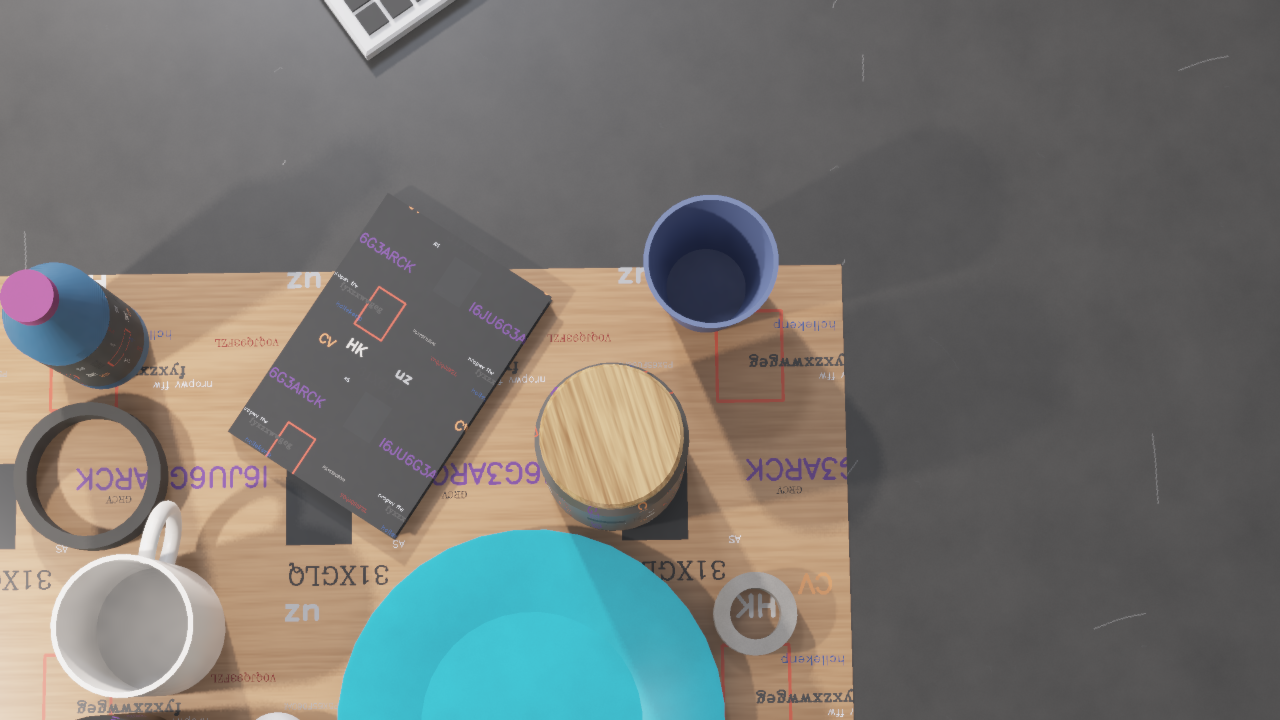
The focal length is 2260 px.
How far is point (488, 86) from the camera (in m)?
1.473
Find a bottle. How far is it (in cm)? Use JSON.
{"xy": [73, 325], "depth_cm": 130.0}
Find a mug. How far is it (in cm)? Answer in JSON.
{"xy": [139, 619], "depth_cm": 141.9}
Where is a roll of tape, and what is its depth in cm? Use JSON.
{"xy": [38, 447], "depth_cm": 142.3}
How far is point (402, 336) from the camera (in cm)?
143.5
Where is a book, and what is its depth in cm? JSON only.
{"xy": [391, 366], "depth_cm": 143.2}
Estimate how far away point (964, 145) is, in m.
1.468
